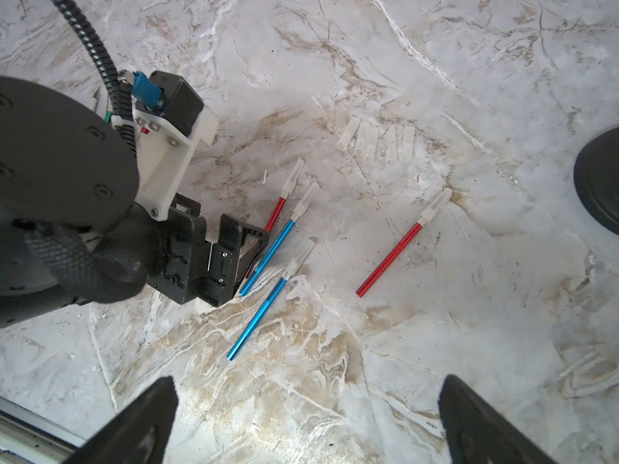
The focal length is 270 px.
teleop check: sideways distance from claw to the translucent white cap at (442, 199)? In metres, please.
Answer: 0.139 right
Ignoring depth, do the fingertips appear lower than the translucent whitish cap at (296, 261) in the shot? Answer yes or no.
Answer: Yes.
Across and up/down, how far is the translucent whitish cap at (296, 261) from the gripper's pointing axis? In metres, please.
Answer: 0.015 left; 0.065 down
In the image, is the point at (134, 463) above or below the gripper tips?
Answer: Below.
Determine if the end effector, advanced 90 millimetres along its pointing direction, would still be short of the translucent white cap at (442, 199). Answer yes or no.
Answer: Yes.
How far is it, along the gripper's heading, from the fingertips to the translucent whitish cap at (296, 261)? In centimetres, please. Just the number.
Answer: 18.8
